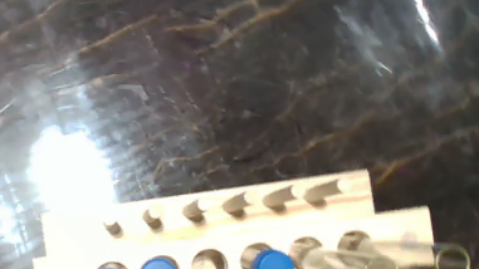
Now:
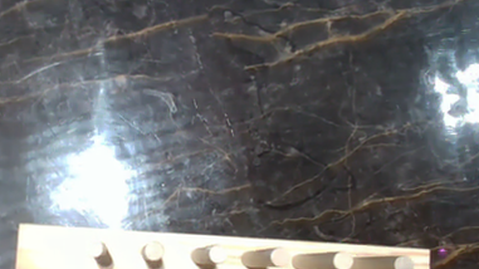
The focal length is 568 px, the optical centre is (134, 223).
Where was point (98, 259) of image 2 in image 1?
[110, 228]
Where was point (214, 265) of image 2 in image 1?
[202, 216]
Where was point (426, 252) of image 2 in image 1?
[366, 172]
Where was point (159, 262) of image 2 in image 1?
[158, 222]
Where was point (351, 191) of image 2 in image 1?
[299, 136]
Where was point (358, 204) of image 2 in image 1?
[306, 145]
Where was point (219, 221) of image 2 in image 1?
[199, 181]
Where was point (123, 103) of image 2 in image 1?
[104, 100]
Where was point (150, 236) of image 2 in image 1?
[147, 204]
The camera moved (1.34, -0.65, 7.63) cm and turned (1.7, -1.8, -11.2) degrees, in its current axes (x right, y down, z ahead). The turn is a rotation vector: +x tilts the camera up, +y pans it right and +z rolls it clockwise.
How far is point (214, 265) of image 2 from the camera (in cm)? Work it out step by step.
Same point in image 1: (202, 216)
Lens distortion: small
Corrected for the turn = (202, 216) rotated by (-1.7, 1.8, 11.2) degrees = (219, 248)
Parallax in y = 248 - 265 = -17 px
Pixels from centre = 248 - 223 = 25 px
Depth = (focal length * move down - pixels from centre * move ahead) / parallax = (568 * (-0.65) - 25 * 7.63) / (-17) = (-369.2 - 190.75) / (-17) = -559.95 / (-17) = 32.9 cm
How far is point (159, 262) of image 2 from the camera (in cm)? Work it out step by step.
Same point in image 1: (158, 222)
Lens distortion: small
Corrected for the turn = (158, 222) rotated by (-1.7, 1.8, 11.2) degrees = (174, 245)
Parallax in y = 245 - 262 = -17 px
Pixels from centre = 245 - 223 = 22 px
Depth = (focal length * move down - pixels from centre * move ahead) / parallax = (568 * (-0.65) - 22 * 7.63) / (-17) = (-369.2 - 167.86) / (-17) = -537.06 / (-17) = 31.6 cm
